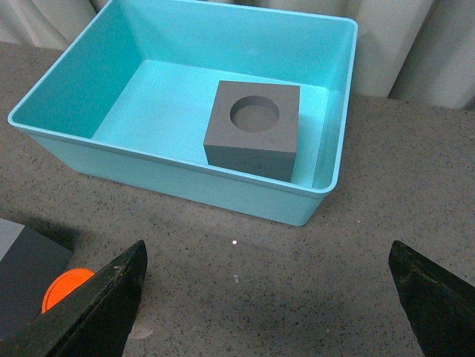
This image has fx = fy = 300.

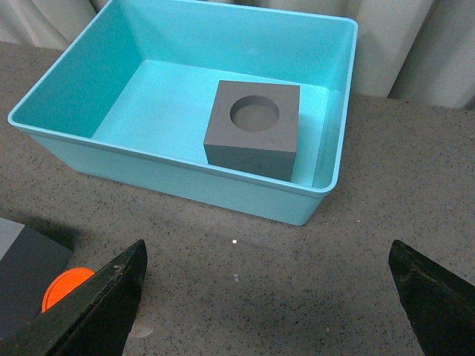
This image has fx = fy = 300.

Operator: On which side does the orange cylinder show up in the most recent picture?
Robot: left
